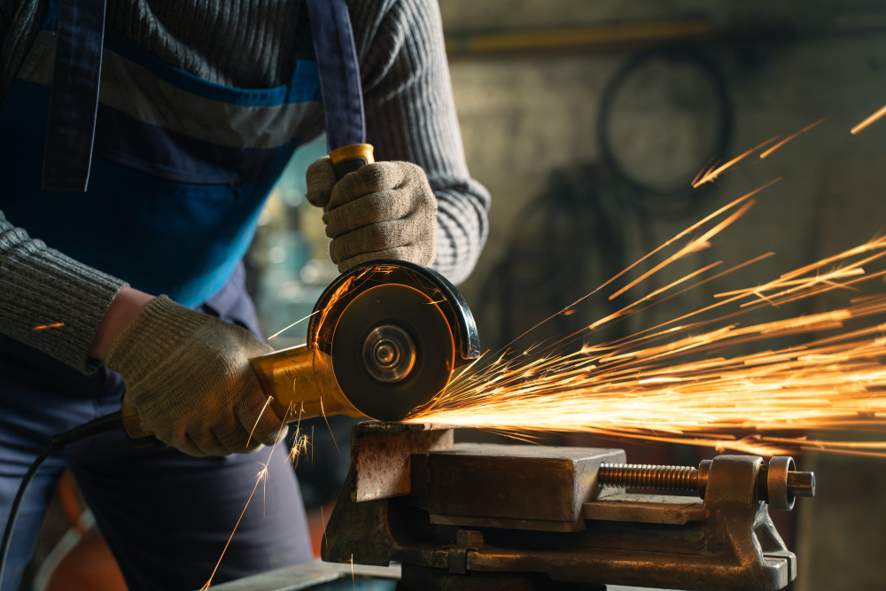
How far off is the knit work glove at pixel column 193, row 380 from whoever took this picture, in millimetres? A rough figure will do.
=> about 947 millimetres
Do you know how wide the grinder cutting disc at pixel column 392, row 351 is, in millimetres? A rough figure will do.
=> about 112 millimetres
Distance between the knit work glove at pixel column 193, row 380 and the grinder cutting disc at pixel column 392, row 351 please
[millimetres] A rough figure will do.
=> about 195 millimetres
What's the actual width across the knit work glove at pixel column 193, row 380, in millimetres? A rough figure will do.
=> about 125 millimetres
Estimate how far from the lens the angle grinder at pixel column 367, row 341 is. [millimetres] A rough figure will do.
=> about 890 millimetres
